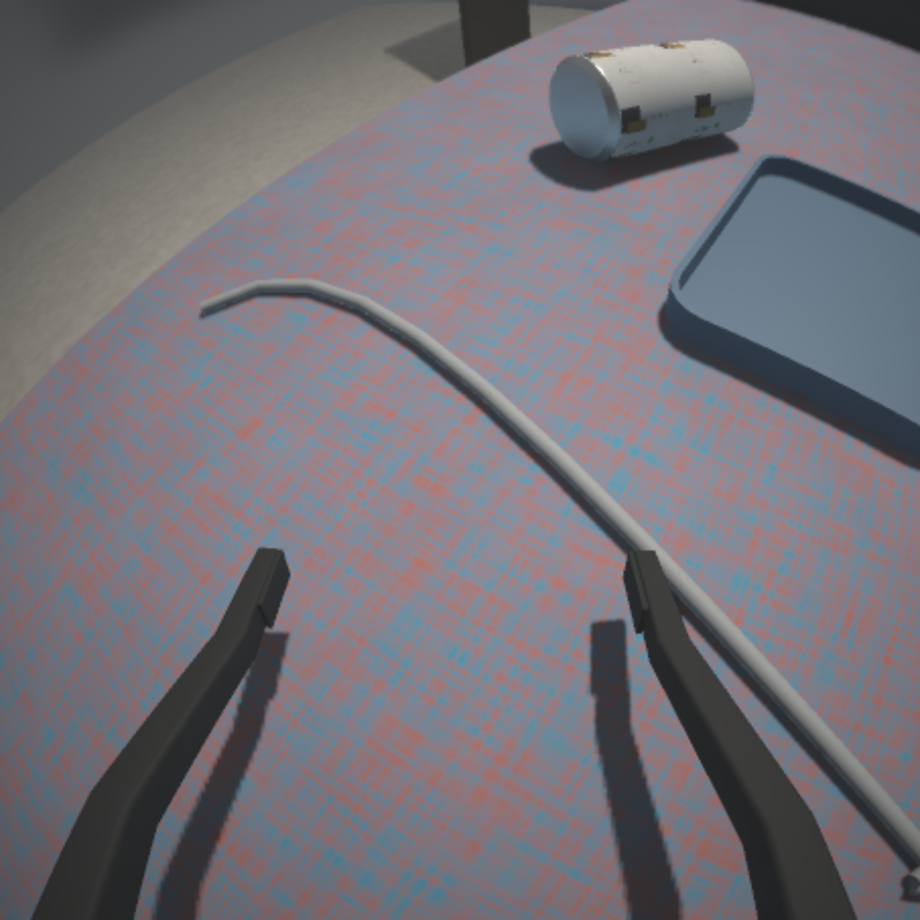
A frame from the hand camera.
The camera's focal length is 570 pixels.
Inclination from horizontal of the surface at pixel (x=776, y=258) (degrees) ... 0°
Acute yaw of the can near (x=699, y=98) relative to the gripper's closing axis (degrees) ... 29°
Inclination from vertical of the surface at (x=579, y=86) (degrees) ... 0°
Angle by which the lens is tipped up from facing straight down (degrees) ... 34°
